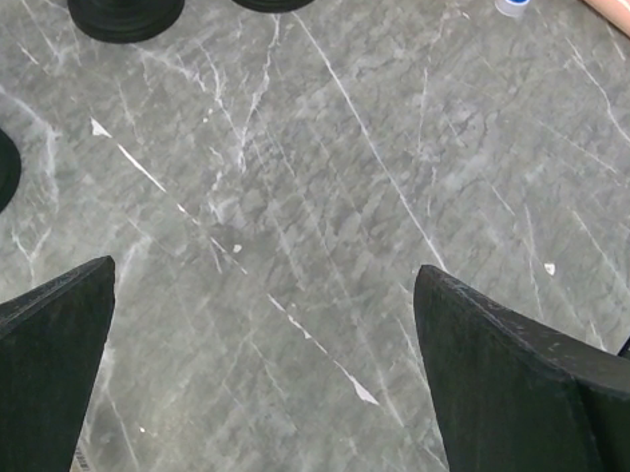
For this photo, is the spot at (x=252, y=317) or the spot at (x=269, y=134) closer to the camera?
The spot at (x=252, y=317).
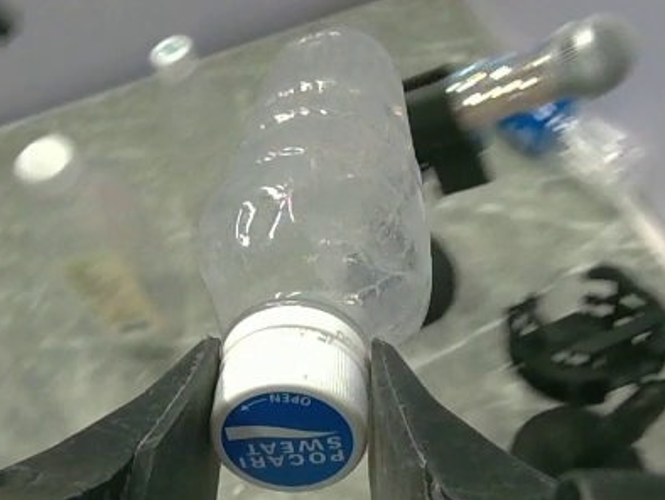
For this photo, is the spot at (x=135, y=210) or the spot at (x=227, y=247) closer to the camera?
The spot at (x=227, y=247).
